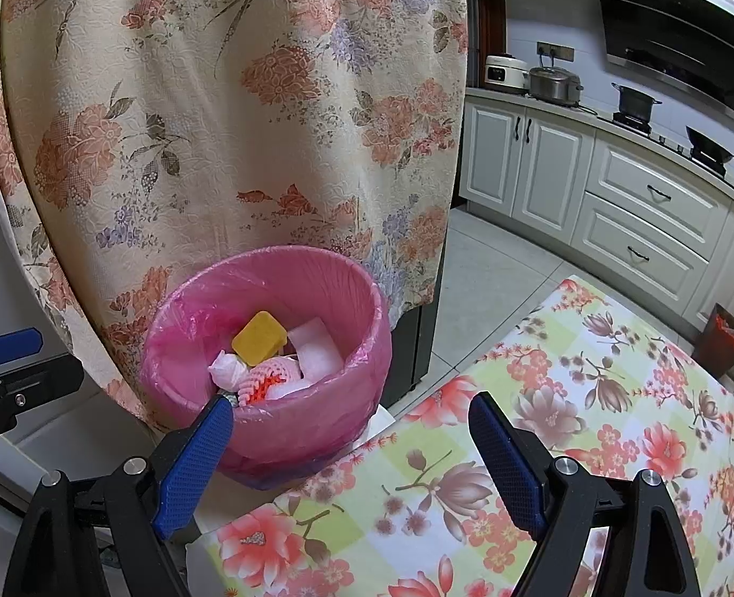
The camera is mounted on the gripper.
Pixel column 78, row 306 has a depth from the camera of 24.2 cm.
From the camera's viewpoint, the closer of pixel column 600, row 210 and pixel column 317, row 278 is pixel column 317, row 278.
As the crow flies, pixel column 317, row 278 to pixel column 304, row 243 is 5.7 cm.
